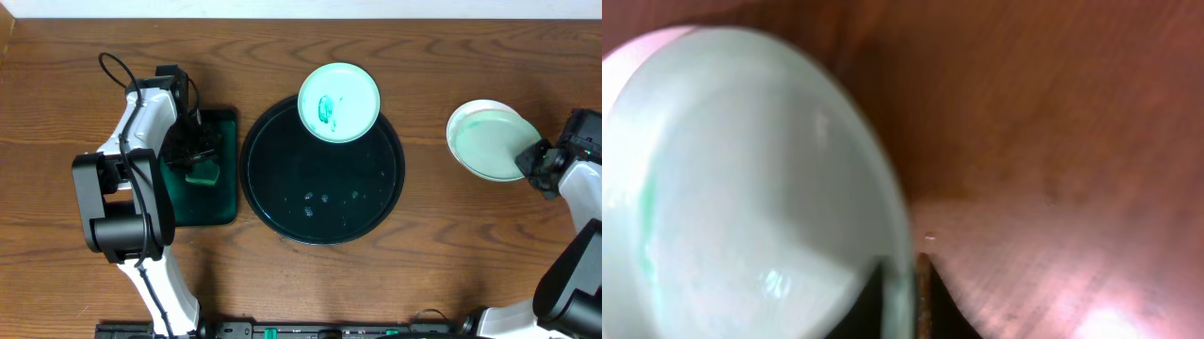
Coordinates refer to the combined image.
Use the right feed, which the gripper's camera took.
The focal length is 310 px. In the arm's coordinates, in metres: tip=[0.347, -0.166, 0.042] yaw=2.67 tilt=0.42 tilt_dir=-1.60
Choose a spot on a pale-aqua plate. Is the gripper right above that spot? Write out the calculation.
Pale-aqua plate: pixel (743, 188)
Spot straight below the gripper: (920, 236)
Error right in the image ≈ -0.091 m
Error up in the image ≈ 0.021 m
Image right, in the arm's axes = (cos(yaw), sin(yaw)) = (cos(2.67), sin(2.67)) = (-0.891, 0.454)
Image up, in the arm's axes = (-sin(yaw), cos(yaw)) = (-0.454, -0.891)
Move = error right × image right + error up × image up = -0.091 × (-0.891, 0.454) + 0.021 × (-0.454, -0.891) = (0.072, -0.060) m
New position = tip + move = (0.347, -0.166) + (0.072, -0.060) = (0.419, -0.226) m
Distance to move = √(0.072² + (-0.060)²) = 0.094 m
Lined up (within 0.02 m)? 0.094 ≥ 0.02, so no
